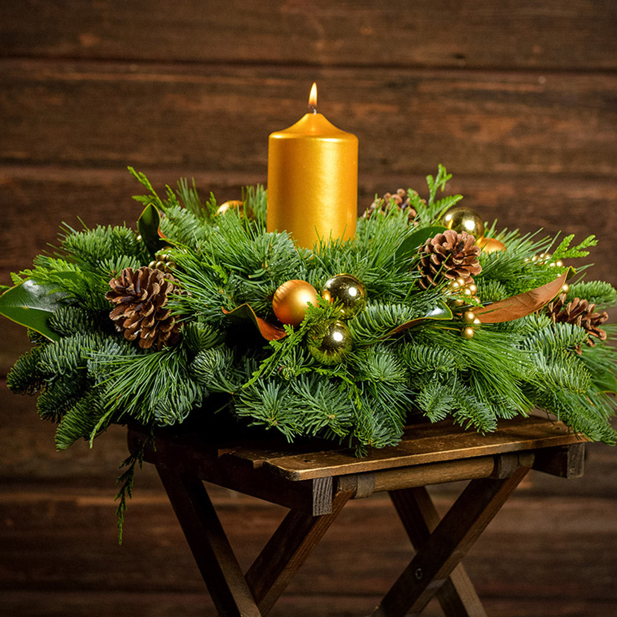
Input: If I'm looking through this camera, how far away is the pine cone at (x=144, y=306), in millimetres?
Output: 882 mm
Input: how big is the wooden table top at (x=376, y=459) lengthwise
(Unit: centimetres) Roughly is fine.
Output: 34 cm
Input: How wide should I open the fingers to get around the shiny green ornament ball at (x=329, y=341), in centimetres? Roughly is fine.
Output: 3 cm
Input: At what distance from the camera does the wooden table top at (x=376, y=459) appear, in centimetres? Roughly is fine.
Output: 87 cm
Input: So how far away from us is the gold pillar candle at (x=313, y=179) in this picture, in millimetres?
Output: 977 mm
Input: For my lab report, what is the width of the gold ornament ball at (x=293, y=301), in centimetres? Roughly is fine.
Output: 4 cm
